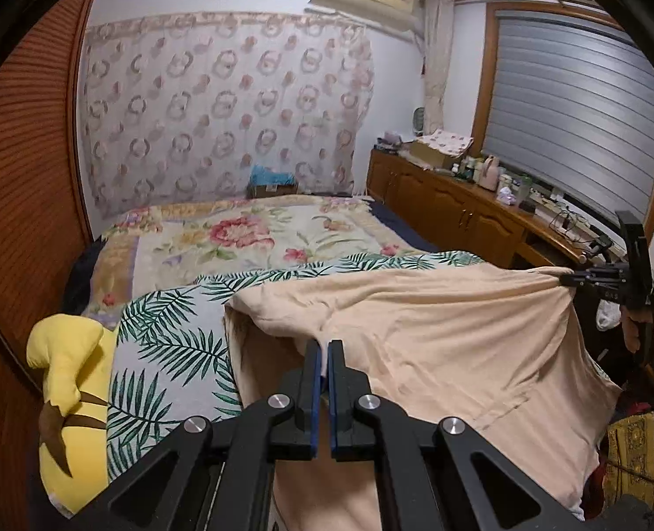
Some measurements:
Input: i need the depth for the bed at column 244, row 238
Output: about 1.02 m
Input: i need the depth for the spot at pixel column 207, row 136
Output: about 1.62 m
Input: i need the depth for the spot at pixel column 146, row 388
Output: about 0.20 m
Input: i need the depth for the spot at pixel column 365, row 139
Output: about 2.13 m
